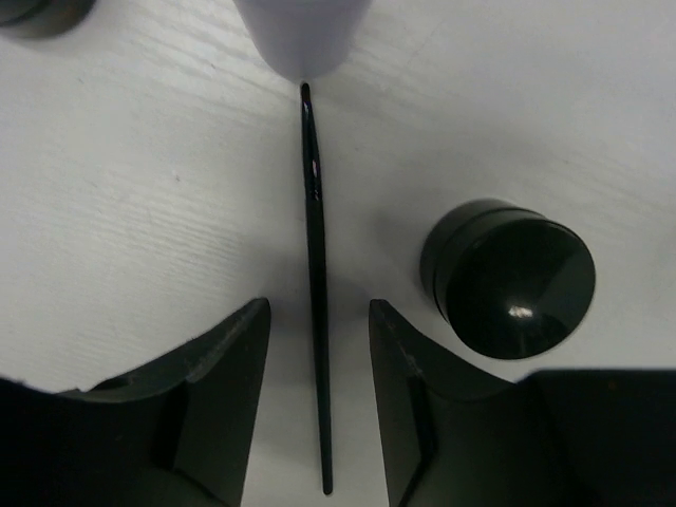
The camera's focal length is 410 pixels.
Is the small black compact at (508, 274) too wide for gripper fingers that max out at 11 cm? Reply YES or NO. NO
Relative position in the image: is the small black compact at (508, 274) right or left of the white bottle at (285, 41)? right
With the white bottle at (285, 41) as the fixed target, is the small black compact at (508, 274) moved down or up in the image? up
